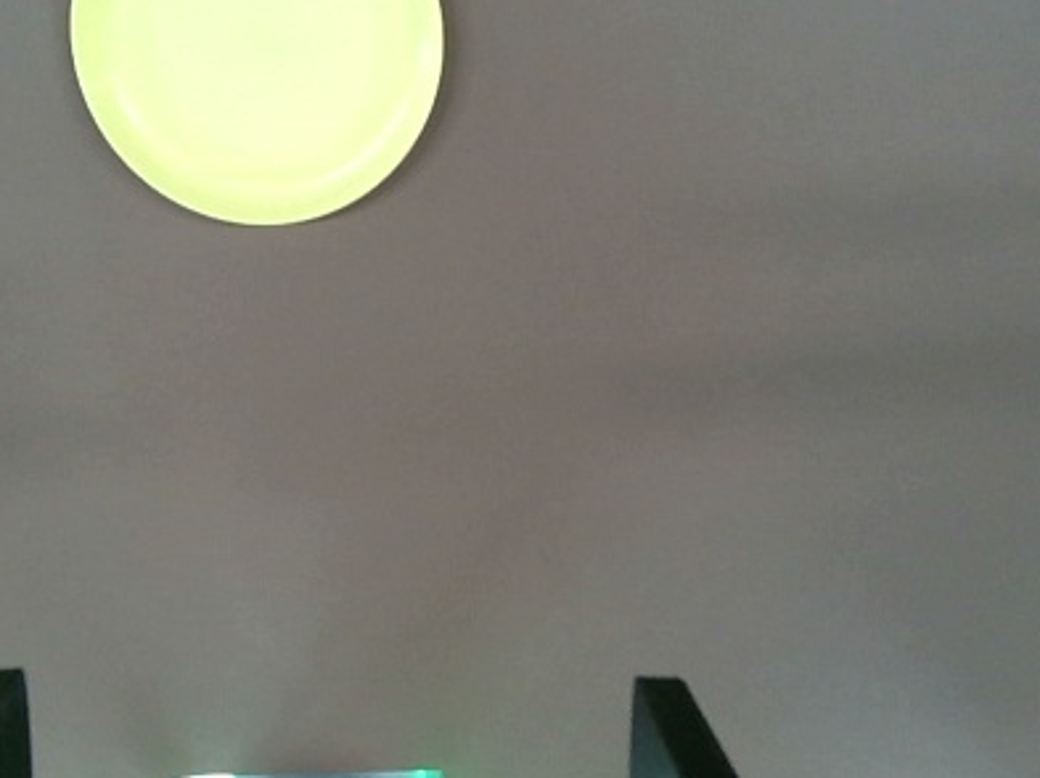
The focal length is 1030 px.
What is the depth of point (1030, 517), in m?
0.618
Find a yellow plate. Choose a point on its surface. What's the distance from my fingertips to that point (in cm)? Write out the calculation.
Where the fingertips would meet: pixel (341, 702), depth ≈ 16.4 cm
Yellow plate: pixel (258, 19), depth ≈ 51.9 cm
Forward = object depth - fingertip depth = 51.9 - 16.4 = 35.5 cm
Right of the fingertips ≈ -6.6 cm
Down from the fingertips ≈ -21.7 cm
Straight-line distance = √(forward² + right² + down²) = √(35.5² + (-6.6)² + (-21.7)²) = 42.1 cm
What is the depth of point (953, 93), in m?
0.533
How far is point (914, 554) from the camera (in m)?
0.626
